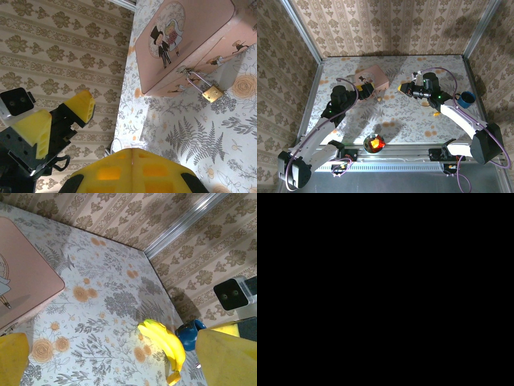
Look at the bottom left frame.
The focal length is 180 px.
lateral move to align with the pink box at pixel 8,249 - 166 mm to the left
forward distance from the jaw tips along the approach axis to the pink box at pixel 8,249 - 214 mm
